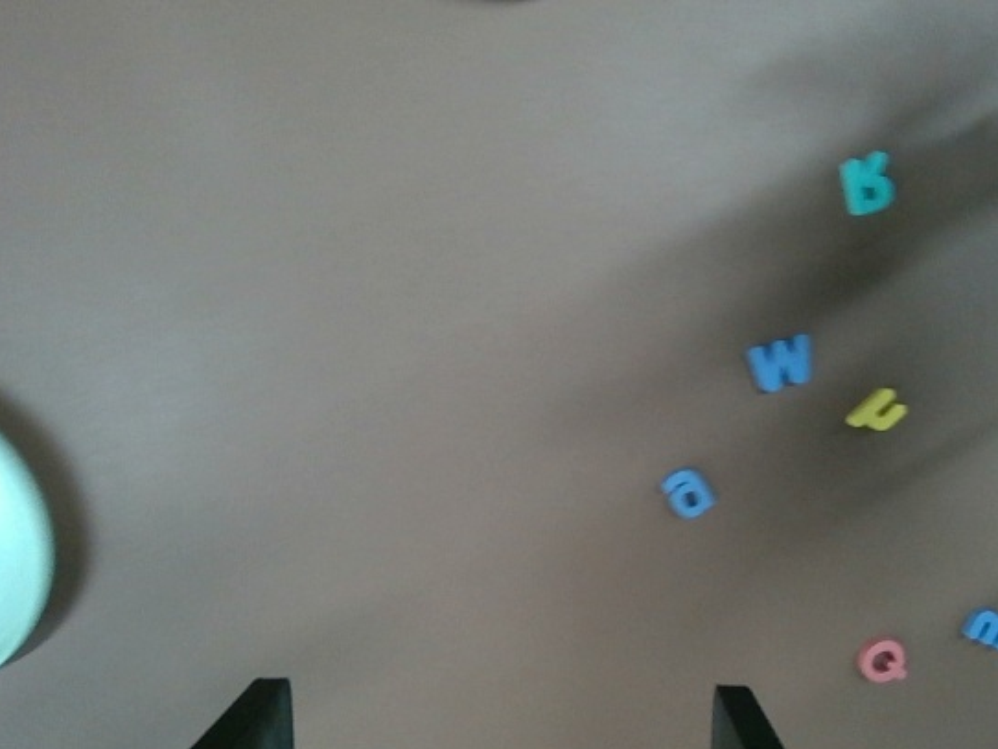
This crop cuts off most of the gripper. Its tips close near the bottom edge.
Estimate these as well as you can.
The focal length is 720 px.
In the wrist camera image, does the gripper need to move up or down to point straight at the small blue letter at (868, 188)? It's up.
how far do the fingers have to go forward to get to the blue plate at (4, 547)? That'd be 24.8 cm.
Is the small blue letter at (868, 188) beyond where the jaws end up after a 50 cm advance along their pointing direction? No
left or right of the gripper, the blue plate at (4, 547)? I'm going with left.
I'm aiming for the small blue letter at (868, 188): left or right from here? Going by the photo, right.
